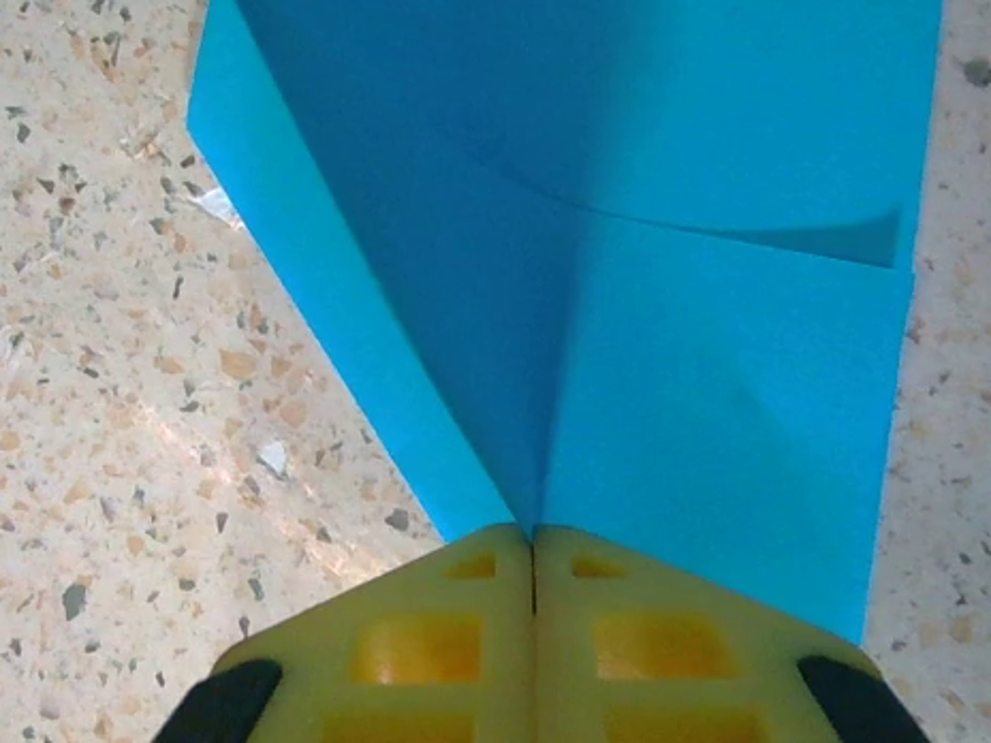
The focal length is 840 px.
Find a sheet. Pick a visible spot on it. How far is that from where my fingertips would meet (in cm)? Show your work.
Where the fingertips would meet: pixel (536, 571), depth ~ 9.3 cm
Sheet: pixel (626, 60), depth ~ 10.7 cm
Forward = object depth - fingertip depth = 10.7 - 9.3 = 1.4 cm
Right of the fingertips ~ 1.2 cm
Down from the fingertips ~ -6.0 cm
Total distance = sqrt(forward**2 + right**2 + down**2) = sqrt(1.4**2 + 1.2**2 + (-6.0)**2) = 6.3 cm
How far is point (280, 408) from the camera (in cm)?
11.2
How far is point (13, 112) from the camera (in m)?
0.122
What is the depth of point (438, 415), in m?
0.108
